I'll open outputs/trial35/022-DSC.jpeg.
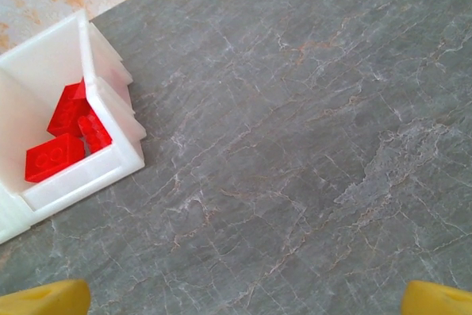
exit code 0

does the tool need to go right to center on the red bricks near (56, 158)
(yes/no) no
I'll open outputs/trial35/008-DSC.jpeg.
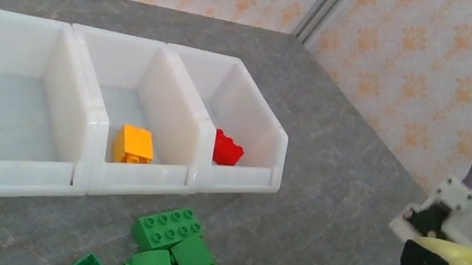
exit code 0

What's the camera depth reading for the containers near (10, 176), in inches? 13.9 inches
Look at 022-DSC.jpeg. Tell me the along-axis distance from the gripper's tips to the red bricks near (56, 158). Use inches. 7.6 inches
